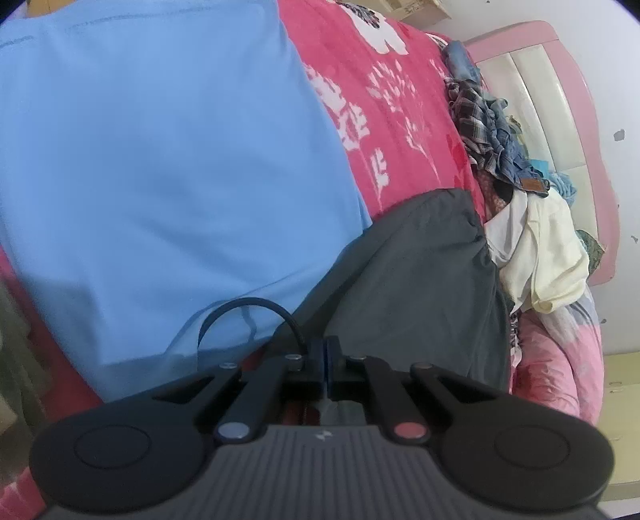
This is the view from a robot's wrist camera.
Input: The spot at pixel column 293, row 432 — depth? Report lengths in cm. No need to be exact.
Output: 6 cm from the camera.
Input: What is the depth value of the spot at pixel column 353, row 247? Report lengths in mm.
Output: About 260 mm.
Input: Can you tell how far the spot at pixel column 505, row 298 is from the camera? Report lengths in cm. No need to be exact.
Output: That's 55 cm.
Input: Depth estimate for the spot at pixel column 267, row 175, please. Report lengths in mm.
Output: That's 205 mm.
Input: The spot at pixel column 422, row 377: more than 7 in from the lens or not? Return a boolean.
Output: false
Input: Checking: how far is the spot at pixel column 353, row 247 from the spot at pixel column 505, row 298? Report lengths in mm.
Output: About 468 mm.
